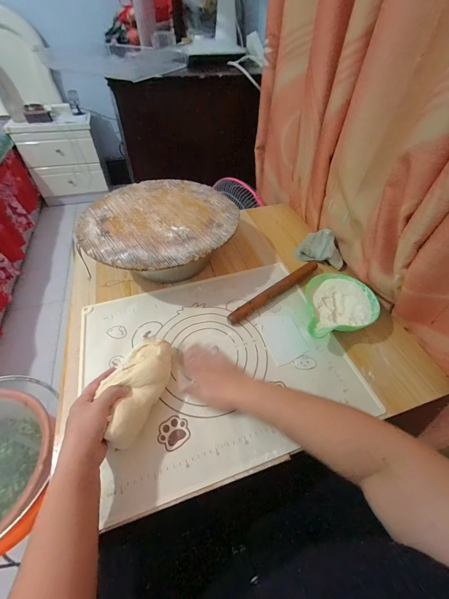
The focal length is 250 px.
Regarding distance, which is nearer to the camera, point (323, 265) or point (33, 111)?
point (323, 265)

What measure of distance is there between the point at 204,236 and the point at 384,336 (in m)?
0.437

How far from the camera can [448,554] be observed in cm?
21.9

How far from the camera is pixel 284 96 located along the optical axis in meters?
0.711

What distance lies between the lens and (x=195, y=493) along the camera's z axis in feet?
1.173

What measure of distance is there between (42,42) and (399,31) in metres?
2.034

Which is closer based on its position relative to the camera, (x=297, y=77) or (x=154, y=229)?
(x=154, y=229)

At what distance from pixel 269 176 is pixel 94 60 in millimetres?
1578

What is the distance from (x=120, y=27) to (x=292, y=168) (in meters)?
1.388

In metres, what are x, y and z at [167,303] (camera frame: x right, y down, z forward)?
(-0.132, 0.010, 0.572)

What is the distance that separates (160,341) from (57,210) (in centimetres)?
183.7

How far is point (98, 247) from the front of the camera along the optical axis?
0.505 m

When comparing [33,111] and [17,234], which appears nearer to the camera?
[17,234]

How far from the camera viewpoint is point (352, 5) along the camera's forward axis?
1.478 feet

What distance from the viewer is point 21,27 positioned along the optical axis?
1.404 metres

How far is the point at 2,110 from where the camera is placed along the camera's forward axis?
1.484 meters

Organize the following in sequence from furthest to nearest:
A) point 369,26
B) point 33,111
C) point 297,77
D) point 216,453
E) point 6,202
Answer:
point 33,111, point 6,202, point 297,77, point 369,26, point 216,453

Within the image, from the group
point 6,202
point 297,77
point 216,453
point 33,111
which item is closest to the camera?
point 216,453

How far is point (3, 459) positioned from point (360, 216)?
92.5cm

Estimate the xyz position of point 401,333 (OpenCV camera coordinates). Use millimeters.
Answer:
(381, 74, 534)

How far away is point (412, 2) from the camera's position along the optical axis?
0.370 m

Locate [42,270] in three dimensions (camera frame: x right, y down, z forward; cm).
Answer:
(-101.9, -16.4, 138.8)

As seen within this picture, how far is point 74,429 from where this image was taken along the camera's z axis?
1.014 ft
